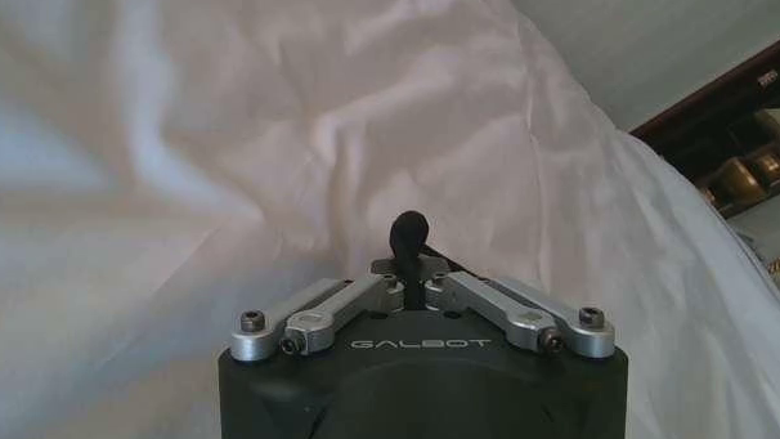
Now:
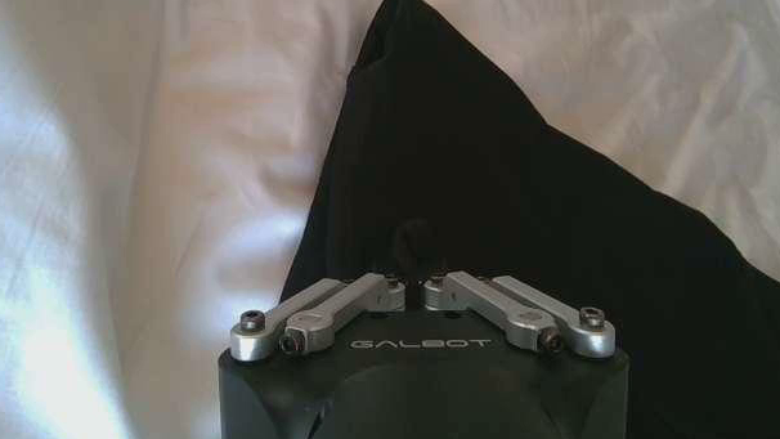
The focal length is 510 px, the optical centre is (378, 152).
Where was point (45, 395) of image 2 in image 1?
out of view
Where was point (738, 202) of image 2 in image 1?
out of view
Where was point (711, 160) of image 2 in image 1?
out of view
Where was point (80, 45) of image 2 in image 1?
out of view
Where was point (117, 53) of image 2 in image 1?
out of view
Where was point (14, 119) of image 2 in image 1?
out of view
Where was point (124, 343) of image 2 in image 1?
out of view
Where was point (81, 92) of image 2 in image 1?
out of view
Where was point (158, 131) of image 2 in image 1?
out of view
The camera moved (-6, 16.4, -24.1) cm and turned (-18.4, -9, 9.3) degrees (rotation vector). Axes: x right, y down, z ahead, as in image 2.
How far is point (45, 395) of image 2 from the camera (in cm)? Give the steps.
Match in image 1: out of view, so can't triangulate
Depth ~ 15.1 cm
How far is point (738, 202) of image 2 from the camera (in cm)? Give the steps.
Match in image 1: out of view, so can't triangulate
Depth ~ 53.5 cm
